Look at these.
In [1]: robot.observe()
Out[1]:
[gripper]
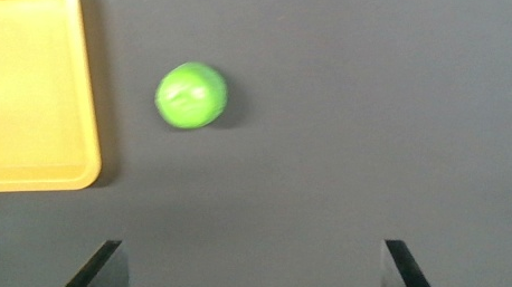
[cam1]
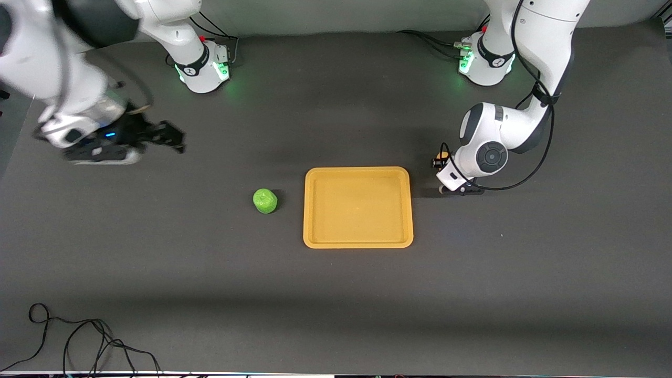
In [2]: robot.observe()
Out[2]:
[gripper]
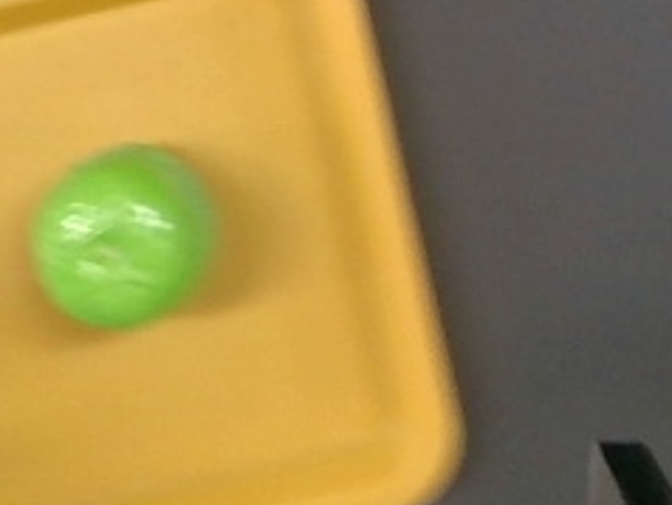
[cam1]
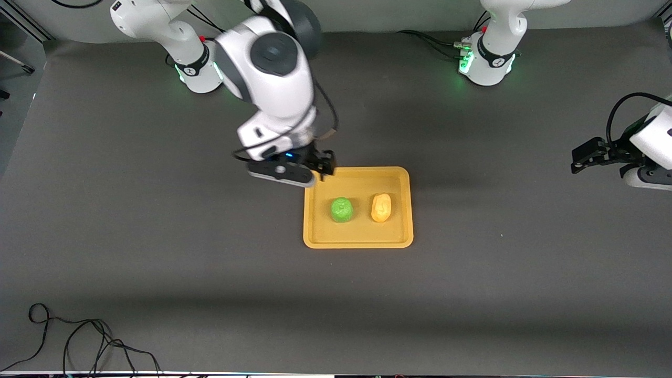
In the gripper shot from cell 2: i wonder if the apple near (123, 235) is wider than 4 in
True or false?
false
